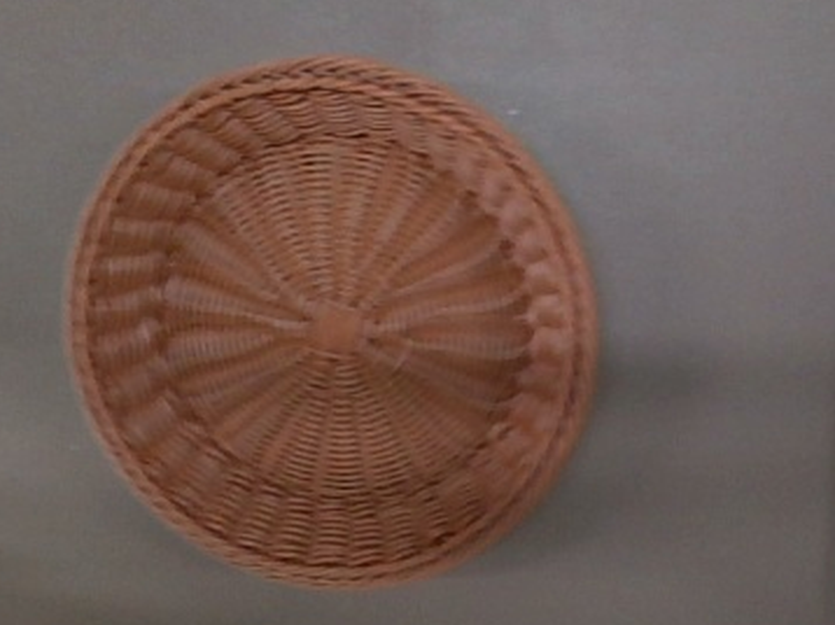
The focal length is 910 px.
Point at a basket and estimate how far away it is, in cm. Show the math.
Position in the image: (337, 334)
Edge pixels: (68, 322), (595, 322)
Size in pixels = 595 − 68 = 527 px
Real size ≈ 29.0 cm
Depth = focal length × real size ÷ size in pixels = 910 × 29.0 ÷ 527 = 50.1 cm
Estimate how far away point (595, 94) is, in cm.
51.0
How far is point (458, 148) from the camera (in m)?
0.481
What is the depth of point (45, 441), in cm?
57.6
